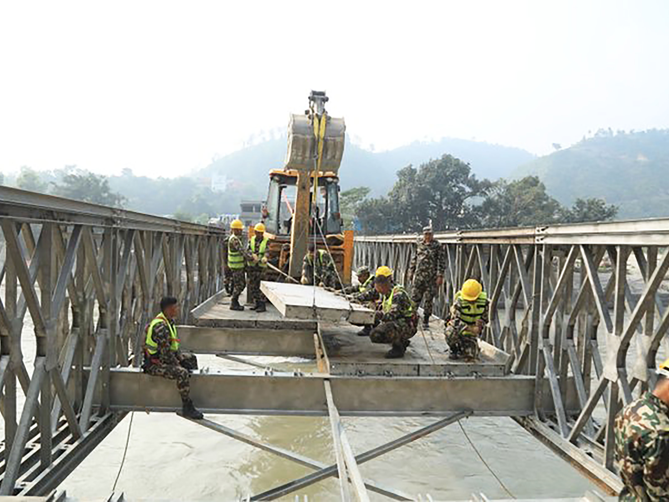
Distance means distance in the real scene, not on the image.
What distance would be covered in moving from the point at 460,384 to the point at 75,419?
3675 mm

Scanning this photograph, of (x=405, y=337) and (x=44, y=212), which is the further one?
(x=405, y=337)

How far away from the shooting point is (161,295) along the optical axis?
8.55 m

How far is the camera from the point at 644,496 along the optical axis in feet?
9.91

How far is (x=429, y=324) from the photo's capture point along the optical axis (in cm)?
898

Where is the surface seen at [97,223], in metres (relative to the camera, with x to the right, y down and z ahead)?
(-2.21, -0.25, 4.93)

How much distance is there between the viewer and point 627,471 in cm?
309

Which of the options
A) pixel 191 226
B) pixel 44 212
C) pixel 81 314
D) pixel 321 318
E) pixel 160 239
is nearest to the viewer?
pixel 44 212

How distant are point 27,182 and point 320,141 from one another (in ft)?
254

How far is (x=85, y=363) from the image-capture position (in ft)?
17.0

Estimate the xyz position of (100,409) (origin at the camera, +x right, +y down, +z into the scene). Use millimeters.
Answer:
(-2315, 1564, 5238)

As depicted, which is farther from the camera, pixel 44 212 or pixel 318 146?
pixel 318 146

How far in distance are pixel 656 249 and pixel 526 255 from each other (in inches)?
86.5

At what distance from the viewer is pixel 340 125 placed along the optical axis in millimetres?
8682

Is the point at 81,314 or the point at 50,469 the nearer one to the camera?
the point at 50,469

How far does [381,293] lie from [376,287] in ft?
0.41

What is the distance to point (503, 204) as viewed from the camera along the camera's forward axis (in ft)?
154

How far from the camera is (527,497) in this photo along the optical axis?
9345 millimetres

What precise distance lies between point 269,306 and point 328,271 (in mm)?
1366

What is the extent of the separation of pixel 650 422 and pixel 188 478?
8.00 m

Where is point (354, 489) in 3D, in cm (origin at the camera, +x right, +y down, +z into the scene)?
(14, 170, 380)

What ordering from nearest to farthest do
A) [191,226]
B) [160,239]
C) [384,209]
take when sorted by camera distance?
[160,239] < [191,226] < [384,209]

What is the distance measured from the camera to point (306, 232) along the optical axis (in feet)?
30.5
